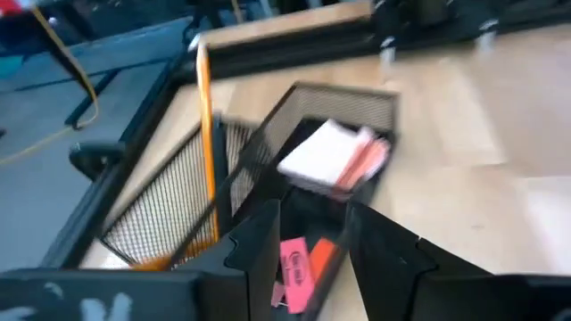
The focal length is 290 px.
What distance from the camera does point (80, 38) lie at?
2.832 meters

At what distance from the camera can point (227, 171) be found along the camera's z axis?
18.7cm

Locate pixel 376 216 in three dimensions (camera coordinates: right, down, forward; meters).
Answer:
(0.027, 0.016, 0.089)

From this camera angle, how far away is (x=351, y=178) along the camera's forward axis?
220mm

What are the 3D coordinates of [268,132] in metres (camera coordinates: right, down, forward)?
(-0.017, -0.028, 0.261)

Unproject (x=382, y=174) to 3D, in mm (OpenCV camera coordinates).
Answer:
(82, 9, 251)

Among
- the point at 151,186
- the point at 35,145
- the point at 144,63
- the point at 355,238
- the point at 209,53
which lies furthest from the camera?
the point at 144,63

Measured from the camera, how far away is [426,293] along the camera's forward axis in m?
0.053

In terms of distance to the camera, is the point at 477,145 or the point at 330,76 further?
the point at 330,76

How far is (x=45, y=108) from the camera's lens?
2.446 metres

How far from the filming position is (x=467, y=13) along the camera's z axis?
1.075 feet

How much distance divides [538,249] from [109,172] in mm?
401

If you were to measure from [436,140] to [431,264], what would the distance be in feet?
0.750

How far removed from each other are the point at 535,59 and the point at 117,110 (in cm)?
234.0

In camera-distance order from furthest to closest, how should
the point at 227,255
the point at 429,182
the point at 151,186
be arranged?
the point at 429,182, the point at 151,186, the point at 227,255

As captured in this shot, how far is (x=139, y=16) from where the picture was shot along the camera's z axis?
8.992 feet

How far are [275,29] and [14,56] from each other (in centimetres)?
387.0

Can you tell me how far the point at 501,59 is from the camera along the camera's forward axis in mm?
300

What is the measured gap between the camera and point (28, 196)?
68.04 inches

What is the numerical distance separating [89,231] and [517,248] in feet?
1.206

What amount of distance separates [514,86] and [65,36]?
362.3cm

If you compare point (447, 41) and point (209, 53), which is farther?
point (209, 53)

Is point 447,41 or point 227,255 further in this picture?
point 447,41
